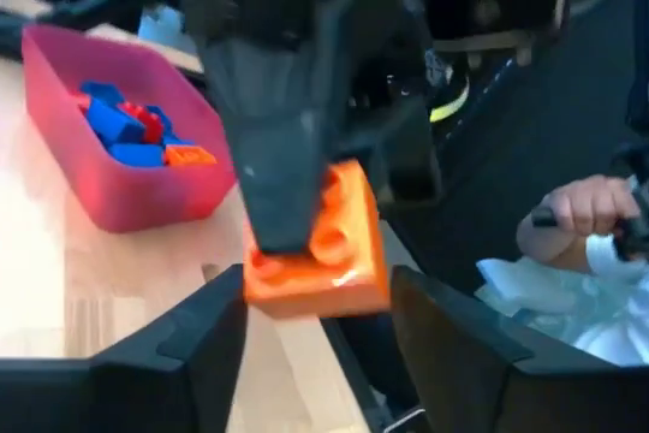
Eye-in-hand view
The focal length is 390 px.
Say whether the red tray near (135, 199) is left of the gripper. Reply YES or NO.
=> YES
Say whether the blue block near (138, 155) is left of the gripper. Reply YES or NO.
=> YES
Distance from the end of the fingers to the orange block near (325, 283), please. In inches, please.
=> About 1.0 inches.
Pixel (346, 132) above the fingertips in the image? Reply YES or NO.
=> YES.
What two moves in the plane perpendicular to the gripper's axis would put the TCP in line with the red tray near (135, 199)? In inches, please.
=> It's 4.6 inches left and 0.9 inches down.
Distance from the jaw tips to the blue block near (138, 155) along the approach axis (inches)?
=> Around 6.5 inches to go.
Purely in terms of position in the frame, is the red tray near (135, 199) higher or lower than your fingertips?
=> The red tray near (135, 199) is higher in the frame.
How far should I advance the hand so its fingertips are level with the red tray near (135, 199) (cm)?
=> About 16.6 centimeters along the axis.
